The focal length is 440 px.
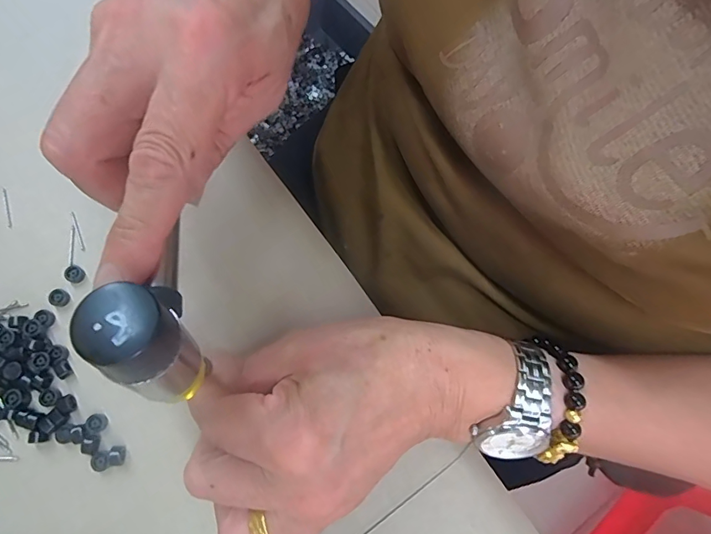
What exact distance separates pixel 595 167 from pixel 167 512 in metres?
0.231

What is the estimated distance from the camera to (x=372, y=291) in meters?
0.291

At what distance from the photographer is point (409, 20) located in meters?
0.202

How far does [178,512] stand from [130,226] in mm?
149

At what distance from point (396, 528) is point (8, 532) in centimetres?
18.3

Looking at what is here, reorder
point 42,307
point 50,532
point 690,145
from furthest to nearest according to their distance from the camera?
point 42,307
point 50,532
point 690,145

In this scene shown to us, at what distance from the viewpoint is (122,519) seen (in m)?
0.197

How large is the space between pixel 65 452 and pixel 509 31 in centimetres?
27.1

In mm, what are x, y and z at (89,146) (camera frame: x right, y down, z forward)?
(-83, -37, 129)

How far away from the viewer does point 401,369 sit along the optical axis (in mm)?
181

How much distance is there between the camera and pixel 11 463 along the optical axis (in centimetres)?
19.7

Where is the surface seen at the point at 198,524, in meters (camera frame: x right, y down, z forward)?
(-0.074, 0.121, 0.200)

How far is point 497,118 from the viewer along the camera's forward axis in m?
0.181

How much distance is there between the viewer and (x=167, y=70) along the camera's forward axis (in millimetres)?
130

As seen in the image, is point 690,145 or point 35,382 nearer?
point 690,145

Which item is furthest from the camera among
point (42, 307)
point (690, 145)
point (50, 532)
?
point (42, 307)

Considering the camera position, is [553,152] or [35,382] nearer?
[553,152]

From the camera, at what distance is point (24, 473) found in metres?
0.197

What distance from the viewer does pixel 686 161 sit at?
6.04 inches

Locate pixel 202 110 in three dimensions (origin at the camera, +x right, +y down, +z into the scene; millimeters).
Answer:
(-48, -48, 131)

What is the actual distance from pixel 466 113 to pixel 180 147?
11.9 cm

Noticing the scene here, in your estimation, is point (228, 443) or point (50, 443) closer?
point (228, 443)

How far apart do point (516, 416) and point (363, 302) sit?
91 millimetres
